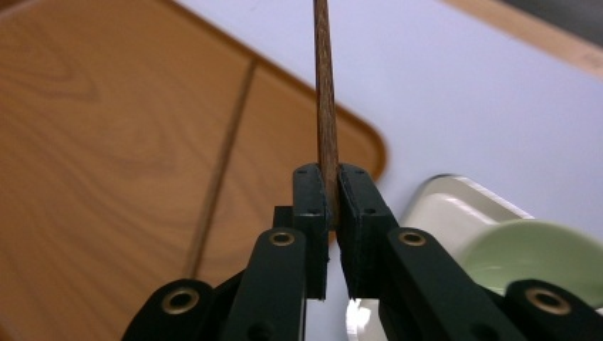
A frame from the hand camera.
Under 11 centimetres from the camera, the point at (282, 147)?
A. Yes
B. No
B
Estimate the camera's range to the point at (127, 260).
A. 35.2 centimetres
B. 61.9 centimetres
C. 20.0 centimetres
C
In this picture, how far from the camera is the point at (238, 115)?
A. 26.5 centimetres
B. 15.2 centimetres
A
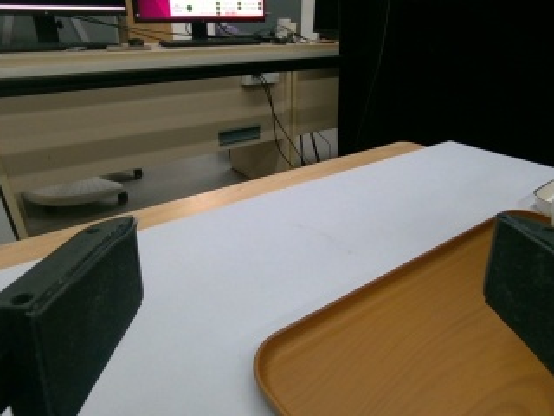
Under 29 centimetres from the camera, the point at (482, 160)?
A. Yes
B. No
B
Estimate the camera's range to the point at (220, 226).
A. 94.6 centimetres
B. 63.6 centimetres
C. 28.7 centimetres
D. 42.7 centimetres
D
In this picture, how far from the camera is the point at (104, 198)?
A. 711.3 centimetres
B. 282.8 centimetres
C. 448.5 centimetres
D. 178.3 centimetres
D
